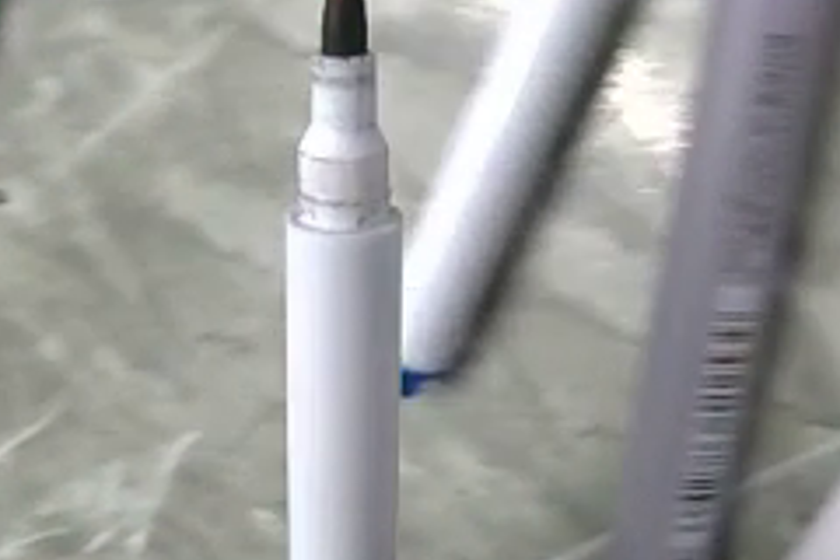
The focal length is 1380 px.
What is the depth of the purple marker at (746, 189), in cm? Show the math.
Physical span ~ 1.1 cm
Opposite edges: (679, 175), (795, 200)
Apparent span = sqrt((795 - 679)**2 + (200 - 175)**2) = 119 px
Distance = focal length * physical span / apparent span = 1380 * 1.1 / 119 = 12.8 cm
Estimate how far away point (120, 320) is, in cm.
19.2
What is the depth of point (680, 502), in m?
0.14
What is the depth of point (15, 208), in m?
0.20
